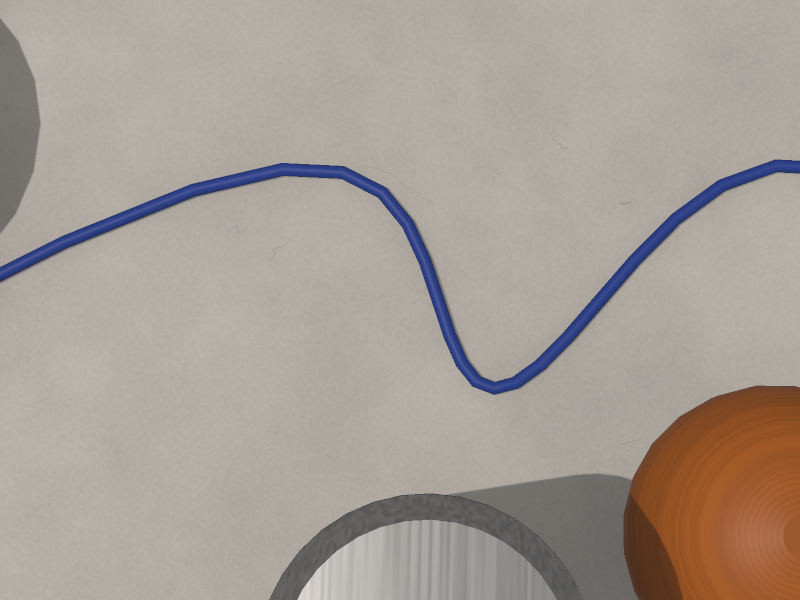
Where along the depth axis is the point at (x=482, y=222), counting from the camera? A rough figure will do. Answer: Approx. 16 inches.
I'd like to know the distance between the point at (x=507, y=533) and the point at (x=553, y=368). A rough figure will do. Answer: Approx. 5 inches.
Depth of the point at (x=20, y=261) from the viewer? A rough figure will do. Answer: Approx. 16 inches.
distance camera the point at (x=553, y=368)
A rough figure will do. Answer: Approx. 16 inches.
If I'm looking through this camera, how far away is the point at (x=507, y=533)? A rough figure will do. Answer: Approx. 10 inches.
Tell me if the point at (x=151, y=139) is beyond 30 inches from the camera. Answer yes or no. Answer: No.
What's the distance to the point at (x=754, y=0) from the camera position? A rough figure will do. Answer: Approx. 16 inches.
